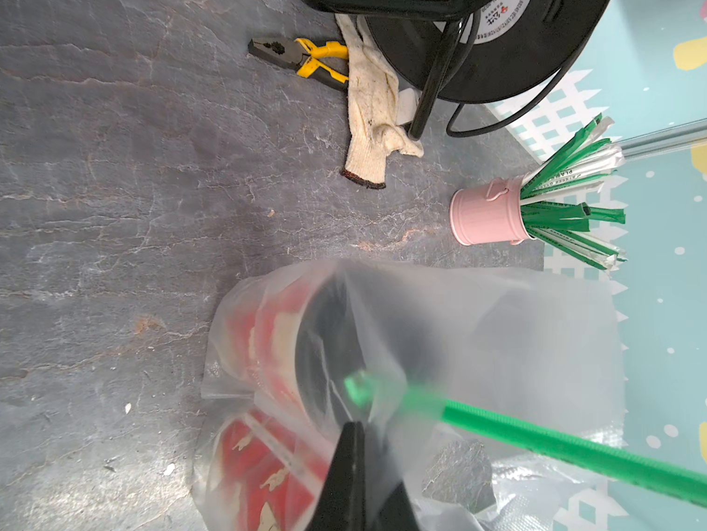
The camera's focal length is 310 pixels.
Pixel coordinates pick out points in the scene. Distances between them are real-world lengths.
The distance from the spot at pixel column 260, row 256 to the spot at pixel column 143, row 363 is 12.4 centimetres.
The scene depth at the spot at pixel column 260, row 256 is 30.9 centimetres.
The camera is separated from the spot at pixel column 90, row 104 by 23.2 centimetres.
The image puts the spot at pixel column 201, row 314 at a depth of 27.4 centimetres.
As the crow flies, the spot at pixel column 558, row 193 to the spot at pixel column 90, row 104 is 52.5 centimetres.
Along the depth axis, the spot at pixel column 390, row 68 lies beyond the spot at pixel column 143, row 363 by 14.1 centimetres.
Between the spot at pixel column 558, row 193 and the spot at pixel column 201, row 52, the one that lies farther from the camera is the spot at pixel column 558, row 193.
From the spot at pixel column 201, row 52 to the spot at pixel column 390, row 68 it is 21.8 centimetres.
